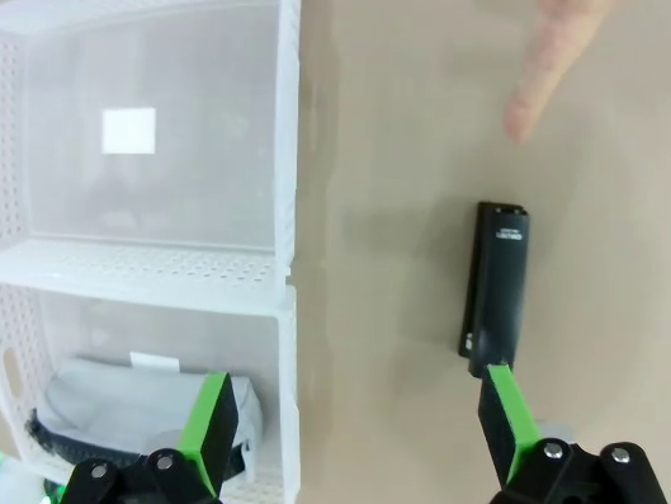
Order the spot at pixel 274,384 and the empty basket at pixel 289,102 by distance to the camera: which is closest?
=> the empty basket at pixel 289,102
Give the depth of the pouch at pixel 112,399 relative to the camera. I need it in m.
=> 0.362 m
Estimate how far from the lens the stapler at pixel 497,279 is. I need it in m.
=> 0.280 m
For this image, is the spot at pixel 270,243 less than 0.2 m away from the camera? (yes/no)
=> no
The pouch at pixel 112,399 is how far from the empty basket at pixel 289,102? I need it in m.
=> 0.300 m
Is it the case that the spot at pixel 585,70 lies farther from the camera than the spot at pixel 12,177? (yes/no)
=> no
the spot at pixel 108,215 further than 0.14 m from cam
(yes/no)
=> yes
